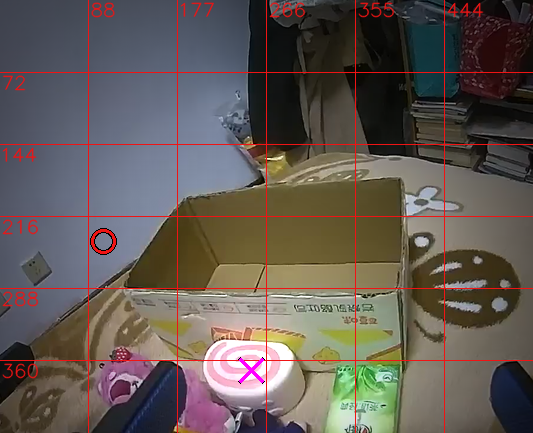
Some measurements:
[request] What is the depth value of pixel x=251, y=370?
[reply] 273 millimetres
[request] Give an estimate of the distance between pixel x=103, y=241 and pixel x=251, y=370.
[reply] 1112 millimetres
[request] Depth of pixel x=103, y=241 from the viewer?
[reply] 1224 millimetres
